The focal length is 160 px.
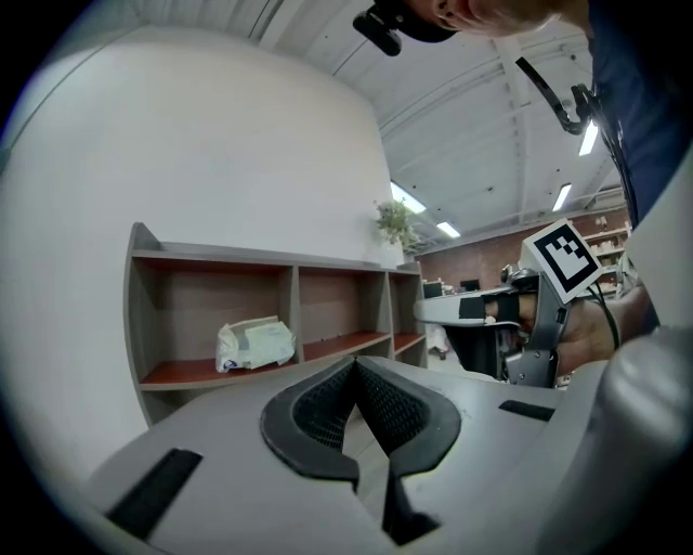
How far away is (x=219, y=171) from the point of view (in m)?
0.35

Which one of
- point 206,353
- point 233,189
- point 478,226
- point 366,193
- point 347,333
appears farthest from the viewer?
point 478,226

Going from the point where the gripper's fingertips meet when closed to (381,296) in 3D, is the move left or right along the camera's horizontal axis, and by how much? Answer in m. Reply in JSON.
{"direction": "right", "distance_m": 0.101}

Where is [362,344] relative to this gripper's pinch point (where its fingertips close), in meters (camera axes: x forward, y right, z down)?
(0.313, 0.028, 0.127)

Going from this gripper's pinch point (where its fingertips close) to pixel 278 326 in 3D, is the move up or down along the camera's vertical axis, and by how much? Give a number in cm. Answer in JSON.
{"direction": "down", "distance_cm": 4.2}

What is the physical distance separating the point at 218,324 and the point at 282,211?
0.36m

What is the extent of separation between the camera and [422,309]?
0.540ft

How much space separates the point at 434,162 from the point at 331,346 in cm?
255.6

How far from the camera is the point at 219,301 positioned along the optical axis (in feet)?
1.08

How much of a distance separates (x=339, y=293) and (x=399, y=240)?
38.7 cm

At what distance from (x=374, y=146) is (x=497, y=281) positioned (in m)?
4.64

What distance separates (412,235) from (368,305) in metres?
0.40

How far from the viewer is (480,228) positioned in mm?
3654

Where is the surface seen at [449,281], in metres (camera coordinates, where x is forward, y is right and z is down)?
(4.340, 2.945, 0.117)

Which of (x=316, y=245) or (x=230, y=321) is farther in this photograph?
(x=316, y=245)

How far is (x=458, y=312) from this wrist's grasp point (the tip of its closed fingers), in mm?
100

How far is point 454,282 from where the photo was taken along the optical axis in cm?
425.8

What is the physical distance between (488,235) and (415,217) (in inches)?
94.81

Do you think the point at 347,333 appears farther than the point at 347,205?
No

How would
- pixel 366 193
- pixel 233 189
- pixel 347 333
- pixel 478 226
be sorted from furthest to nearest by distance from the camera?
pixel 478 226
pixel 366 193
pixel 347 333
pixel 233 189

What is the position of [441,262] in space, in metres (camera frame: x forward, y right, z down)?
(4.552, 2.784, -0.436)

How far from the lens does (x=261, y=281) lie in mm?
402

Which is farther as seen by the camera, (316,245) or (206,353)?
(316,245)

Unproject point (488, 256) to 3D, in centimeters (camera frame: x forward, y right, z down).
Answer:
(364.8, 381.1, -57.2)

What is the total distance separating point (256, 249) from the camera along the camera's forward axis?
1.326 feet

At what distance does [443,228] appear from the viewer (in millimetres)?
3537

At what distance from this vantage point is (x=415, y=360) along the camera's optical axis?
676 mm
